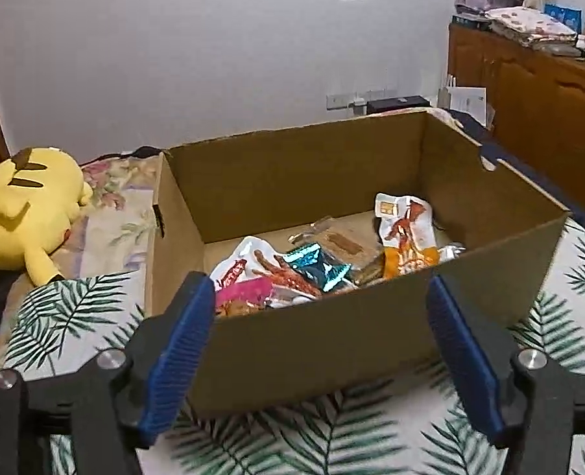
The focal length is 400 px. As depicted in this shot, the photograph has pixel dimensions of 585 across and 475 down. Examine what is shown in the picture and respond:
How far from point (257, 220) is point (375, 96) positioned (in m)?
1.882

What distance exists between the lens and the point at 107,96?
5.723 ft

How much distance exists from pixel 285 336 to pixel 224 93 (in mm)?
1868

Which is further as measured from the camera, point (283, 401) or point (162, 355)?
point (283, 401)

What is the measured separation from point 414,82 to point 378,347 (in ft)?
7.095

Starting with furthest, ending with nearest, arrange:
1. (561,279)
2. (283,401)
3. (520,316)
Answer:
(561,279) → (520,316) → (283,401)

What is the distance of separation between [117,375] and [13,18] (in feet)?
6.963

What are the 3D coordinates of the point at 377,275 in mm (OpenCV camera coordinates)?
(81, 37, 381)

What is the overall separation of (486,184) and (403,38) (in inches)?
75.36

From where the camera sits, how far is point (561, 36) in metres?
1.287

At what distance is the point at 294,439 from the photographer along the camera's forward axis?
10.65 inches

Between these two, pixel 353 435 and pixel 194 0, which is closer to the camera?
pixel 353 435

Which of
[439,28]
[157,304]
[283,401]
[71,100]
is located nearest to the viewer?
[157,304]

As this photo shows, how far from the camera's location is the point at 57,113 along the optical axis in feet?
5.633

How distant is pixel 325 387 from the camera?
28.9cm

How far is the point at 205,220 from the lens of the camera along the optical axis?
1.447 ft

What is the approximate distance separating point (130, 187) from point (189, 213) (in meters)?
0.772

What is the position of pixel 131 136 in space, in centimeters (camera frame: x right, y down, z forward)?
(-84.0, -49.6, 190.2)

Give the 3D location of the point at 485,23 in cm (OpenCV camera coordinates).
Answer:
(97.8, -106.1, 163.6)

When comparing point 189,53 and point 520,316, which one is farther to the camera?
point 189,53

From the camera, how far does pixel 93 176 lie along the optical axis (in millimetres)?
1103

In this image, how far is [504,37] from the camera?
1.512 metres

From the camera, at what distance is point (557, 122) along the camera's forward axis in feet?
4.484
